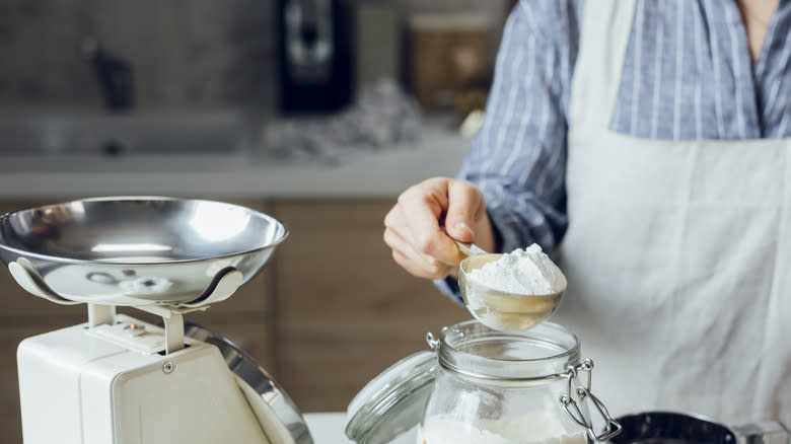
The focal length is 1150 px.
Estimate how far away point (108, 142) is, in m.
2.424
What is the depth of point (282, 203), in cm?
201.5
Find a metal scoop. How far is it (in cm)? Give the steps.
Position in the image: (499, 300)
Endpoints: (458, 269), (540, 322)
Size in the image = √((540 - 458)² + (322 - 269)²) = 98 px
True size ≈ 7.8 cm
Depth = focal length · true size / size in the image = 1150 · 7.8 / 98 = 91.5 cm
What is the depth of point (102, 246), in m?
0.962
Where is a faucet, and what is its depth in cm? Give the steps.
Position in the image: (111, 75)
Endpoints: (87, 37), (130, 108)
Size in the image = √((130 - 87)² + (108 - 37)²) = 83 px
True size ≈ 17.7 cm
Depth = focal length · true size / size in the image = 1150 · 17.7 / 83 = 245.2 cm
